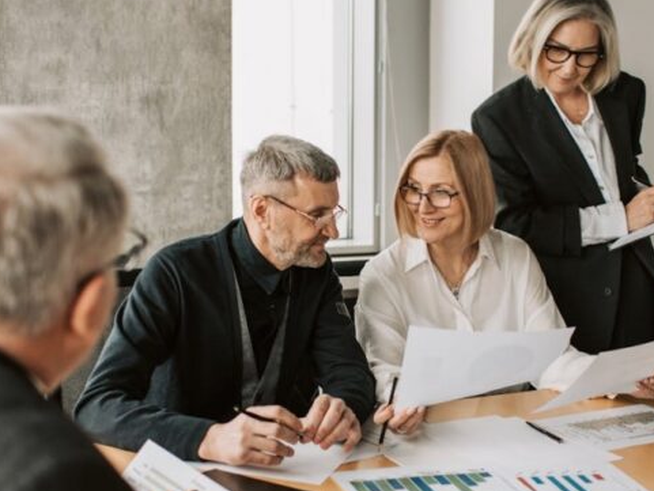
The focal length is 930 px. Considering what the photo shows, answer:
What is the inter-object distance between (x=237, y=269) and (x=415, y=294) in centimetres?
50

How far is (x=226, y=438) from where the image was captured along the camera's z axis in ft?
5.08

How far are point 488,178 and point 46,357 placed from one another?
1.63 m

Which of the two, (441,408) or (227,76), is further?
(227,76)

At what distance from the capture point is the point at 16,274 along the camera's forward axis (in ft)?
2.55

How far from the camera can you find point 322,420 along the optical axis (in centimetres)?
162

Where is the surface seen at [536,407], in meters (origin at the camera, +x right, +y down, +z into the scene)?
(0.45, 0.34, 1.95)

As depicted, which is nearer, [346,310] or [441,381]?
[441,381]

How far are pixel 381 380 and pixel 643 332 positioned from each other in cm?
96

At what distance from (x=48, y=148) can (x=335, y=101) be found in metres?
2.64

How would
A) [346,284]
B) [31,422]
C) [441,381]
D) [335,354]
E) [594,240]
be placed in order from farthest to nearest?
[346,284]
[594,240]
[335,354]
[441,381]
[31,422]

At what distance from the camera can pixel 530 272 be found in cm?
238

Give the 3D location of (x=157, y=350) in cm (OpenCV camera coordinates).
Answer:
(-35, 21, 190)

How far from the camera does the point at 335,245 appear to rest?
3314mm

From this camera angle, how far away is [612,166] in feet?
8.61

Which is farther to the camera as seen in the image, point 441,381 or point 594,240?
point 594,240

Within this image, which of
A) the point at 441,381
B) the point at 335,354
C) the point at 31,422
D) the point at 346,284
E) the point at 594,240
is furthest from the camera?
the point at 346,284

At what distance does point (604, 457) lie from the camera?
1623mm

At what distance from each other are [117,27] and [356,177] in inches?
41.6

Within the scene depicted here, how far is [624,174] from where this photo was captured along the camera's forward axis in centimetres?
263

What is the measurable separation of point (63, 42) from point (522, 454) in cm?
177

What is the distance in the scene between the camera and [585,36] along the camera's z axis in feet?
8.05

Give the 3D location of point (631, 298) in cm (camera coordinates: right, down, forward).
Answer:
(86, 15, 259)
